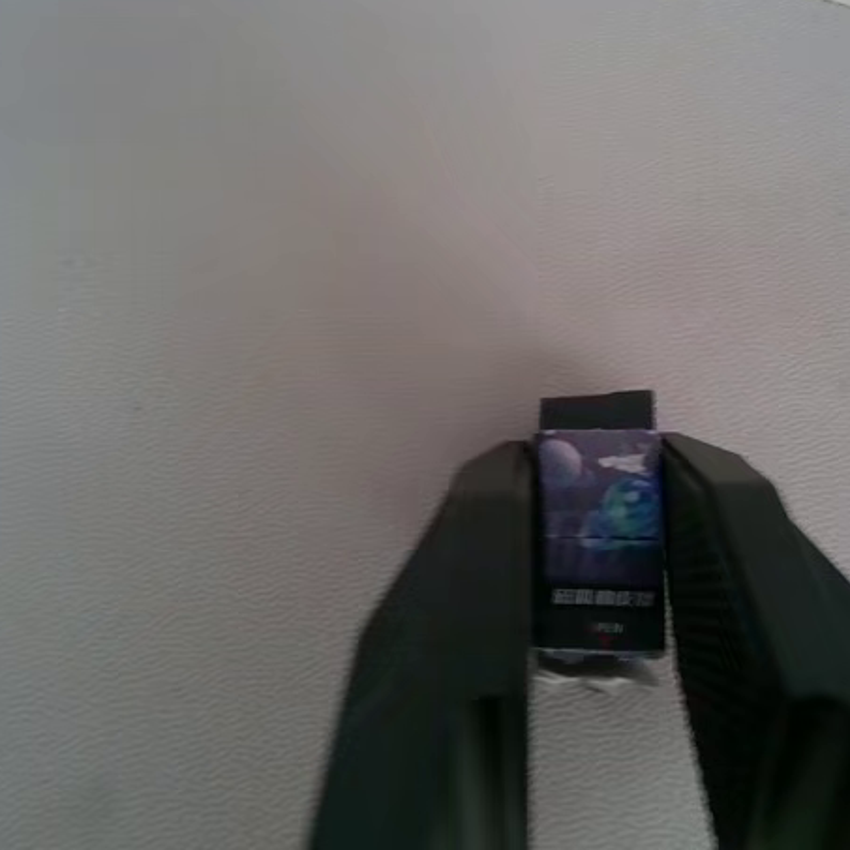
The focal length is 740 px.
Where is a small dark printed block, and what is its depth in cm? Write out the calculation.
Pixel: (599, 475)
Edges: (599, 430), (599, 546)
Size in pixels = 546 - 430 = 116 px
Real size ≈ 1.4 cm
Depth = focal length * real size / size in pixels = 740 * 1.4 / 116 = 8.9 cm
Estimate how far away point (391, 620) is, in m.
0.067
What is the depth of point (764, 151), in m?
0.128
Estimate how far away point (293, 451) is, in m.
0.110
